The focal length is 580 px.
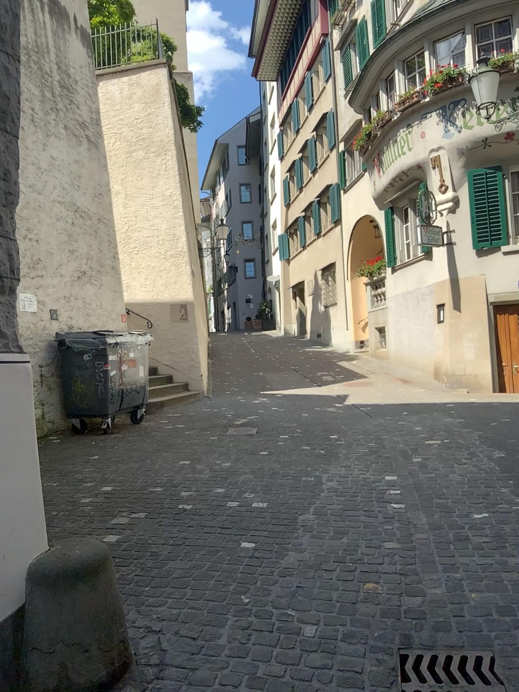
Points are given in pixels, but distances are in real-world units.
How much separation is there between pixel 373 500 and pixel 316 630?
72.8 inches

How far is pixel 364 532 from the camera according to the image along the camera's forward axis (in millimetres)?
3562

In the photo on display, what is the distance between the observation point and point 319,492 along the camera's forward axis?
448 centimetres

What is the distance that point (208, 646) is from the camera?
234 centimetres

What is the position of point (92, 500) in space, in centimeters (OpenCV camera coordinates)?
(-127, 118, 434)

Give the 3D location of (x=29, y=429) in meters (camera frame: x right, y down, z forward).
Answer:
(-0.87, 0.32, 2.18)

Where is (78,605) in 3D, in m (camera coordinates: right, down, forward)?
(-0.65, 0.94, 2.07)

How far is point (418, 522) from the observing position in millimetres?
3707

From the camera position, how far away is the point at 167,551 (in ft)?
10.9

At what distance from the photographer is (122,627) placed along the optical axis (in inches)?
85.5

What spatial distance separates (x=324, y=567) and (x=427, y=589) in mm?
544

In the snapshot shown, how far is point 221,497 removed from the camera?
4.39 meters

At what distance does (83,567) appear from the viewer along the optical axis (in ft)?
6.93

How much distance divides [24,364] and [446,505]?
3041mm

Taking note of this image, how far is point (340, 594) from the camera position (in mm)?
2764
